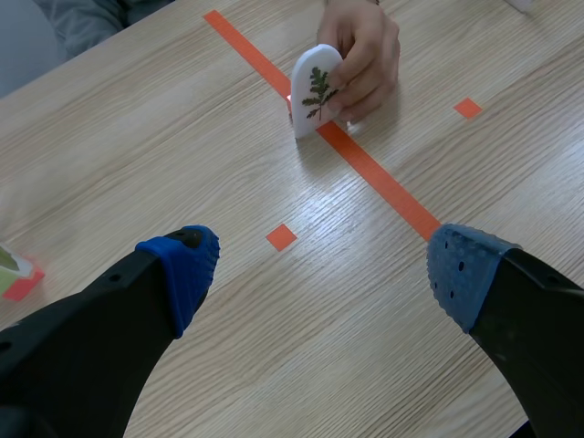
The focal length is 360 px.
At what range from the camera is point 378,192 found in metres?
0.311

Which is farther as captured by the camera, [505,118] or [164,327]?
[505,118]

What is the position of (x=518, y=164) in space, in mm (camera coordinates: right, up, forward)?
(188, 52, 299)

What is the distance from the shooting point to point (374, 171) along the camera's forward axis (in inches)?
12.59

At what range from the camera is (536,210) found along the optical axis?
11.05 inches

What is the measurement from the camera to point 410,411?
9.44 inches

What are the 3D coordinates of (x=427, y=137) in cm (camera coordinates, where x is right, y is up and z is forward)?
(12.0, 8.1, 32.5)

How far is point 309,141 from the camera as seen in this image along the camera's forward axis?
34.6 cm

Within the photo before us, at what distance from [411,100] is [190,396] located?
323mm

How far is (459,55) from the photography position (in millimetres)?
357

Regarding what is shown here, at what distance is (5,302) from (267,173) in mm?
272

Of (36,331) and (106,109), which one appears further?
(106,109)

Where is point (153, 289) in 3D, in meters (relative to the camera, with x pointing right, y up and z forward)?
(-0.037, -0.016, 0.093)

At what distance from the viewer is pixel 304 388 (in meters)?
0.257

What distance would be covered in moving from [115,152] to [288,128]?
19.0cm

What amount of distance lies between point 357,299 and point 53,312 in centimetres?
23.1

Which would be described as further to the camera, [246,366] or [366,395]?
[246,366]

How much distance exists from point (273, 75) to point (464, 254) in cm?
34.4

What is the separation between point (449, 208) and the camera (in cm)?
29.4

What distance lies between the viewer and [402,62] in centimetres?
36.6

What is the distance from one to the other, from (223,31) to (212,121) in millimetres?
140

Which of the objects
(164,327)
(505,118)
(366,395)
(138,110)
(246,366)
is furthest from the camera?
(138,110)

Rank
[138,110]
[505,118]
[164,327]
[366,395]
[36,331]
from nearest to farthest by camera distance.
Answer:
[36,331], [164,327], [366,395], [505,118], [138,110]
